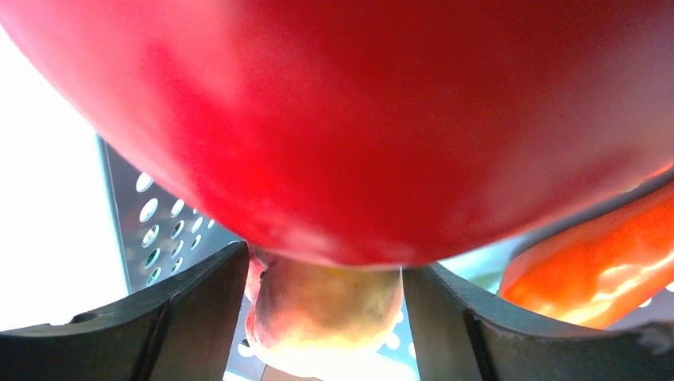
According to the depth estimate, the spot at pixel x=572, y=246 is 0.14 m from the camera.
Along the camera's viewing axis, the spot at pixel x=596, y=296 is 0.13 m out.
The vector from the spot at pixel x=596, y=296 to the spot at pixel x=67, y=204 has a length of 0.33 m.
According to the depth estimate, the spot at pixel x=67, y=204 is 0.26 m from the camera.
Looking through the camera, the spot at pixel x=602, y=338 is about 0.04 m away.
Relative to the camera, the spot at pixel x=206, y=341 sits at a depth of 0.10 m.
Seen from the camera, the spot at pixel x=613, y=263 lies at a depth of 0.13 m.
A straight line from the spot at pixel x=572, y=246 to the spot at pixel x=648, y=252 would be 0.02 m long.
